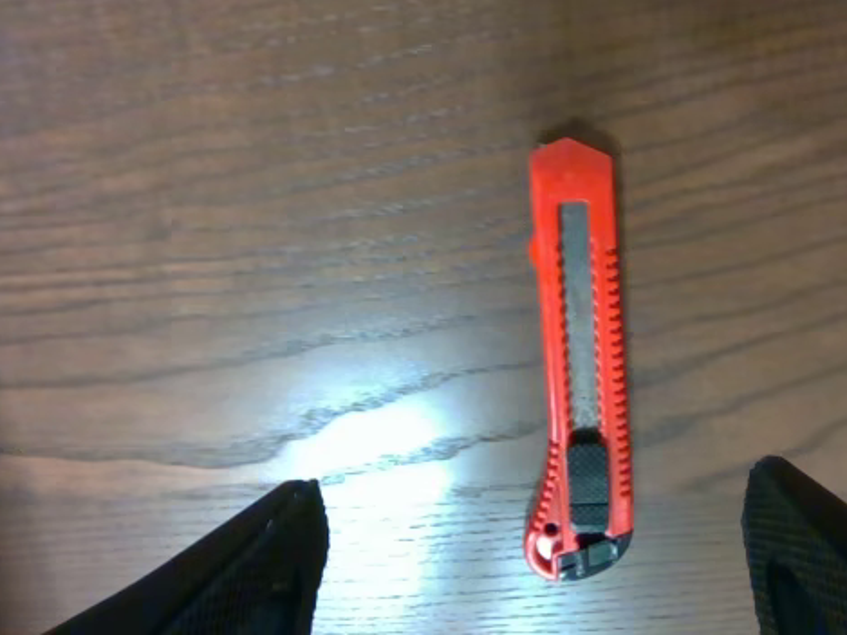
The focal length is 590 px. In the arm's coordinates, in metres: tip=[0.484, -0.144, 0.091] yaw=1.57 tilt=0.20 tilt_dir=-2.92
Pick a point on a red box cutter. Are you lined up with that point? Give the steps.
Red box cutter: at (580, 525)
Spot straight below the gripper: (528, 344)
Error right in the image: about 0.018 m
Error up in the image: about -0.059 m
Image right, in the arm's axes = (cos(yaw), sin(yaw)) = (cos(1.57), sin(1.57)) = (0.001, 1.000)
Image up, in the arm's axes = (-sin(yaw), cos(yaw)) = (-1.000, 0.001)
Move = error right * image right + error up * image up = 0.018 * (0.001, 1.000) + (-0.059) * (-1.000, 0.001) = (0.059, 0.018) m
Goal = tip + move = (0.484, -0.144) + (0.059, 0.018) = (0.543, -0.126) m
Length of the move = sqrt(0.059^2 + 0.018^2) = 0.062 m
Lined up (within 0.02 m)? 0.062 >= 0.02, so no
